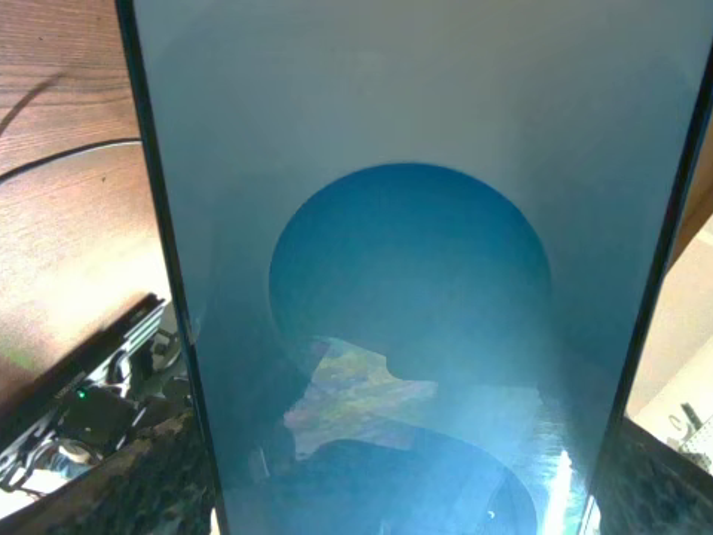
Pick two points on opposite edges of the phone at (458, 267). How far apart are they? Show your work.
Physical size ≈ 8.0 cm
Edges: (168, 267), (664, 267)
Apparent size = 664 − 168 = 496 px
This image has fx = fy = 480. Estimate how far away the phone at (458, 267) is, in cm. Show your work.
Distance = focal length × physical size / apparent size = 480 × 8.0 / 496 = 7.7 cm
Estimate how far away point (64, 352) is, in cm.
52.1
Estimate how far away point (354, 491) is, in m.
0.096
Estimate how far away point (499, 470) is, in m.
0.094
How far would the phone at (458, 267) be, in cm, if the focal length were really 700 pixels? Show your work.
Distance = focal length × physical size / apparent size = 700 × 8.0 / 496 = 11.3 cm
